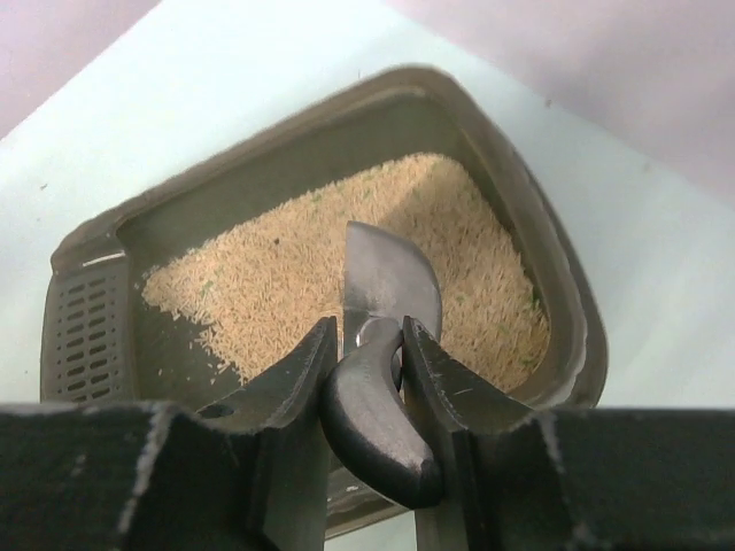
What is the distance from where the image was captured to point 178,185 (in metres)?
0.321

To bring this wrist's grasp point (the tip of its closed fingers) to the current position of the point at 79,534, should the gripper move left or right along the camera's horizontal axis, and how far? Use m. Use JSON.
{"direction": "left", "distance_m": 0.018}

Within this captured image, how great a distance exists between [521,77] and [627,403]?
0.905 ft

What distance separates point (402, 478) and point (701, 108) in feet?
1.287

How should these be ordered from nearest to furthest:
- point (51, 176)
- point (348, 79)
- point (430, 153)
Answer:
point (430, 153), point (348, 79), point (51, 176)

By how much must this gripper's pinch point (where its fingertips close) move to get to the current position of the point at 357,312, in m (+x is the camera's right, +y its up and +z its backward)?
(-0.004, 0.005, -0.006)

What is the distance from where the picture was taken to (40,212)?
1.483 ft

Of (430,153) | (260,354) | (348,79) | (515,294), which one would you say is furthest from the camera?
(348,79)

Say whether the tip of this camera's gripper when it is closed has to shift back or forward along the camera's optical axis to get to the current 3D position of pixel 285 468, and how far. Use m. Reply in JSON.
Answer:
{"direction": "back", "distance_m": 0.088}

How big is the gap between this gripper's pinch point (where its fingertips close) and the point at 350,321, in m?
0.006

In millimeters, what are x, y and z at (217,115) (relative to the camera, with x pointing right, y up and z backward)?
(-155, 163, -447)

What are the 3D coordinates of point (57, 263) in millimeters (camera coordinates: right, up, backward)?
(-227, 11, -320)

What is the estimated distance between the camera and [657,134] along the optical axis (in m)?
0.337

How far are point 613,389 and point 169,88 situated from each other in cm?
49.9

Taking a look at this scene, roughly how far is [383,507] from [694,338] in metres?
0.230

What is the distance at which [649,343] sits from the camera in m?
0.298

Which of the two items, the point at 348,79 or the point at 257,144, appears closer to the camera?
the point at 257,144

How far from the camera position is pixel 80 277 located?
1.049 feet

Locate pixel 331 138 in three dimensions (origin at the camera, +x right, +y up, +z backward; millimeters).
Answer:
(-30, 102, -327)

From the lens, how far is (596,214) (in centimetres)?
33.6

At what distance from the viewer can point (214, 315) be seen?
366 millimetres

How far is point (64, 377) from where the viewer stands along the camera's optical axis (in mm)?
295

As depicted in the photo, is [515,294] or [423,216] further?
[423,216]

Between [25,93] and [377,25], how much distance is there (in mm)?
426

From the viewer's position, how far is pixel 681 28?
370 mm

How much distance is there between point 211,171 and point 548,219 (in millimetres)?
229
